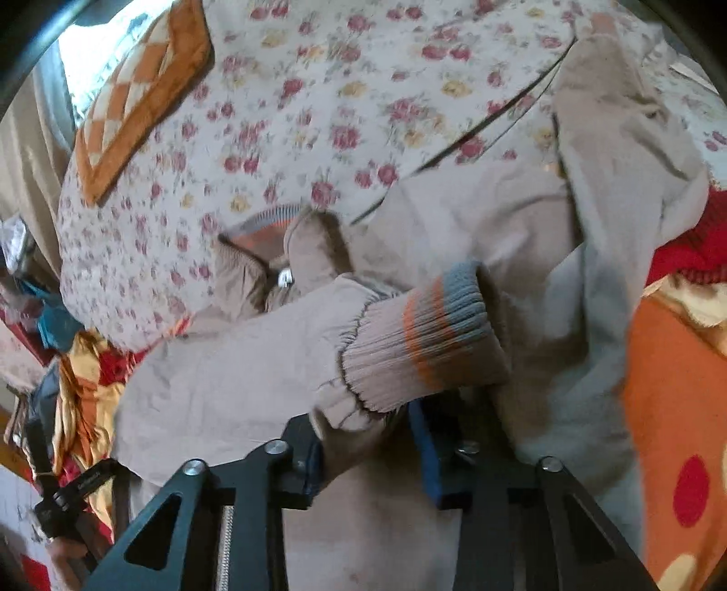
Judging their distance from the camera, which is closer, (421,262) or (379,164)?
(421,262)

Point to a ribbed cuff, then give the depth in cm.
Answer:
(423,337), 7.7 cm

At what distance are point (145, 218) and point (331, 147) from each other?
0.329 metres

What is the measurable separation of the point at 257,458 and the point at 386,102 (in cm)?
28.8

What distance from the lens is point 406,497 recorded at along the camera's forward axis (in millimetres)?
104

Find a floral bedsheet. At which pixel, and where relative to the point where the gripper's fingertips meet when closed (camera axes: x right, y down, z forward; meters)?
(318,114), offset (-0.049, -0.247, 0.096)

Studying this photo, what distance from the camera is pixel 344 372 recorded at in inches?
3.47

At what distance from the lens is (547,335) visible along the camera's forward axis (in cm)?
9.3

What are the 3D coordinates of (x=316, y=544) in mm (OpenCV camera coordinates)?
(-23, 105, 99)

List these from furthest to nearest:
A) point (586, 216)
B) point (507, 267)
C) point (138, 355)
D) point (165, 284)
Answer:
1. point (138, 355)
2. point (165, 284)
3. point (507, 267)
4. point (586, 216)

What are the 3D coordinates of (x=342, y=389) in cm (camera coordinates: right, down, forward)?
(-0.7, 2.2, 8.8)

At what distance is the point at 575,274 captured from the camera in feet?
0.368

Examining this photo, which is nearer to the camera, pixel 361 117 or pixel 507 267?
pixel 507 267

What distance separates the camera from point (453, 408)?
98mm

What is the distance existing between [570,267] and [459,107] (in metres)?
0.184

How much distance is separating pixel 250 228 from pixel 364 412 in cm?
24.3

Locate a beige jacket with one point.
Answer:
(255, 364)

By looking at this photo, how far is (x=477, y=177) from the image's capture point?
14.8cm

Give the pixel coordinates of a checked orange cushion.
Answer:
[136, 100]

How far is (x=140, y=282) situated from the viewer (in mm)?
369

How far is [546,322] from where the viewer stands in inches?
3.81
